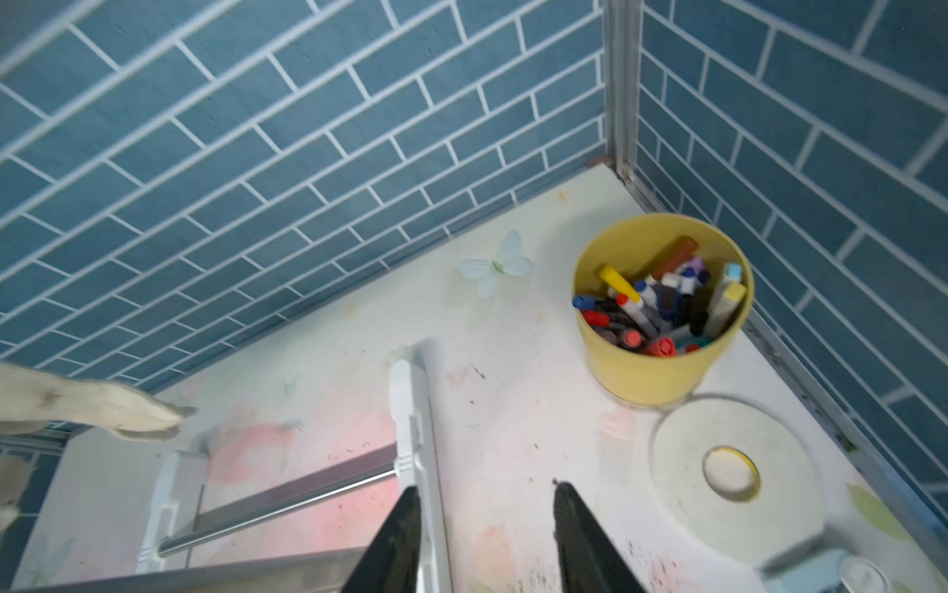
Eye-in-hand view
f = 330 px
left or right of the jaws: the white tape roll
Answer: right
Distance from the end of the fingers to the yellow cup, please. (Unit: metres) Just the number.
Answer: 0.183
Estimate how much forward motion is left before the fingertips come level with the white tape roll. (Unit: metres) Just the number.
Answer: 0.143
